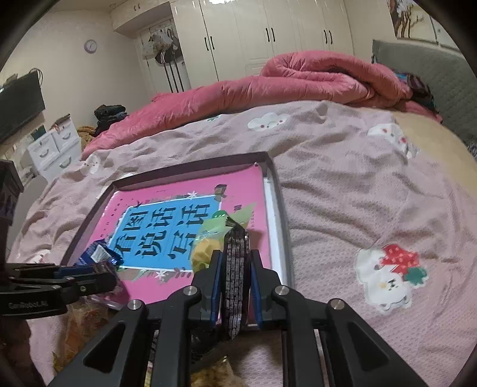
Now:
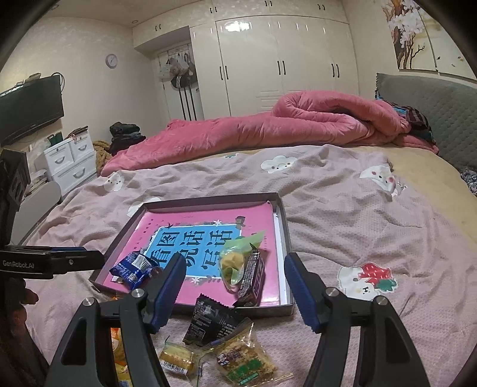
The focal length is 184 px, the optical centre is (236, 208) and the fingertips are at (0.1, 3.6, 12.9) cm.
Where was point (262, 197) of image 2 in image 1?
[248, 158]
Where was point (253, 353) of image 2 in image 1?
out of view
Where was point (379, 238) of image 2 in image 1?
[403, 209]
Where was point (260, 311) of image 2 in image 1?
[244, 327]
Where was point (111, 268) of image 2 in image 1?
[73, 264]
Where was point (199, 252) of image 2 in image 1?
[167, 236]
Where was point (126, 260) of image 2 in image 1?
[87, 253]
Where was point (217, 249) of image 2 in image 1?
[189, 231]
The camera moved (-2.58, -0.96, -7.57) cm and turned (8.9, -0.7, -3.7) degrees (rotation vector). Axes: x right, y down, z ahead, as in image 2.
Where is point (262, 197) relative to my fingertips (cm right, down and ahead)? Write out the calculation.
Same point in image 1: (248, 158)
Lens distortion: small
Without the rotation = (248, 158) rotated by (-8.9, 0.7, 3.7) degrees = (252, 189)
Shift in x = 252 - 262 = -10 px
Pixels from centre = 252 - 236 = 16 px
Depth = (focal length × move right - pixels from centre × move ahead) / shift = (184 × (-2.58) - 16 × (-7.57)) / (-10) = (-474.72 - (-121.12)) / (-10) = -353.6 / (-10) = 35.4 cm
Right of the camera = (x - centre x) × depth / focal length = (262 - 236) × 35.4 / 184 = 5.0 cm
Down from the camera = (y - centre y) × depth / focal length = (197 - 208) × 35.4 / 184 = -2.1 cm
Offset = (right, down, depth) - fingertips = (5.0, -2.1, 35.4) - (0.1, 3.6, 12.9) = (4.9, -5.7, 22.5) cm
Between the fingers? no
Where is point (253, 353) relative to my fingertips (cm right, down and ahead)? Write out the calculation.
Same point in image 1: out of view, so can't triangulate
Depth by eye ≈ 11.9 cm
Right of the camera ≈ 1.4 cm
Down from the camera ≈ 12.4 cm
Offset = (right, down, depth) - fingertips = (1.4, 12.4, 11.9) - (0.1, 3.6, 12.9) = (1.3, 8.8, -1.0) cm
Between the fingers? no
